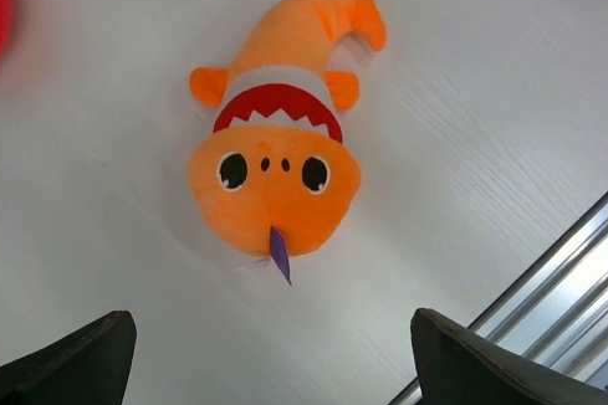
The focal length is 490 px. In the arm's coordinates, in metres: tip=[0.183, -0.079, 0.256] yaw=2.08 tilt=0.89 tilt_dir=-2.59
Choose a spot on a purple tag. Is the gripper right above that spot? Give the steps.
Purple tag: pixel (279, 252)
Where the gripper would land: (293, 291)
Error right in the picture ≈ -0.006 m
Error up in the picture ≈ 0.028 m
Picture right, in the arm's axes = (cos(yaw), sin(yaw)) = (cos(2.08), sin(2.08)) = (-0.487, 0.873)
Picture up, in the arm's axes = (-sin(yaw), cos(yaw)) = (-0.873, -0.487)
Move = error right × picture right + error up × picture up = -0.006 × (-0.487, 0.873) + 0.028 × (-0.873, -0.487) = (-0.022, -0.019) m
Target = tip + move = (0.183, -0.079) + (-0.022, -0.019) = (0.161, -0.098) m
Length of the move = √((-0.022)² + (-0.019)²) = 0.029 m
Lined up (within 0.02 m)? 0.029 ≥ 0.02, so no
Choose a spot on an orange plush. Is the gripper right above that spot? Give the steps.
Orange plush: pixel (274, 175)
Where the gripper would land: (293, 291)
Error right in the picture ≈ -0.009 m
Error up in the picture ≈ 0.075 m
Picture right, in the arm's axes = (cos(yaw), sin(yaw)) = (cos(2.08), sin(2.08)) = (-0.487, 0.873)
Picture up, in the arm's axes = (-sin(yaw), cos(yaw)) = (-0.873, -0.487)
Move = error right × picture right + error up × picture up = -0.009 × (-0.487, 0.873) + 0.075 × (-0.873, -0.487) = (-0.061, -0.044) m
Target = tip + move = (0.183, -0.079) + (-0.061, -0.044) = (0.122, -0.123) m
Length of the move = √((-0.061)² + (-0.044)²) = 0.075 m
Lined up (within 0.02 m)? 0.075 ≥ 0.02, so no
